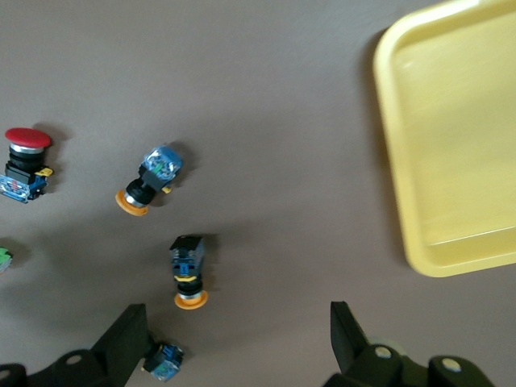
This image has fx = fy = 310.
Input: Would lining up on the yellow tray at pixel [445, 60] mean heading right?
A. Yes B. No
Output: A.
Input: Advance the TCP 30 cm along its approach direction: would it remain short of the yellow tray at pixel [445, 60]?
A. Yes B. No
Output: B.
